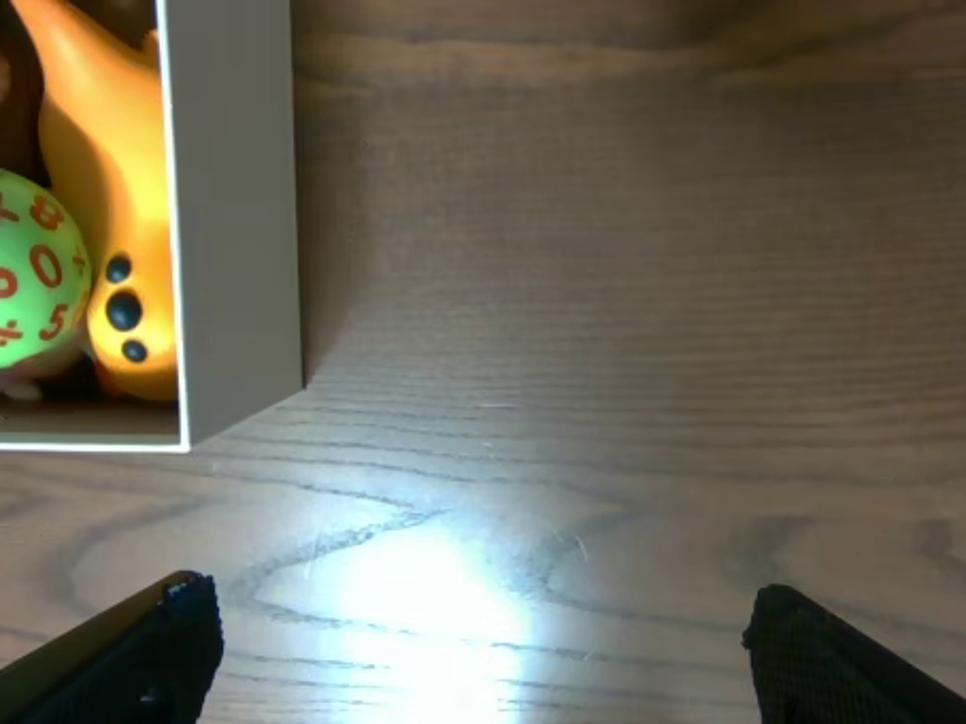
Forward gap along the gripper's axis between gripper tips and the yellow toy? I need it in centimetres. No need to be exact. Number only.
18

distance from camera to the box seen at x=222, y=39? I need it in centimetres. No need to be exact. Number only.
22

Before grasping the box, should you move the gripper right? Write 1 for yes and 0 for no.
0

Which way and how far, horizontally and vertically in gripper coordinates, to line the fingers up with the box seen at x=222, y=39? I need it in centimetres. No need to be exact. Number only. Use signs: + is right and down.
(-9, -8)

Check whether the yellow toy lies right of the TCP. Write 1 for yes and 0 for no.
0

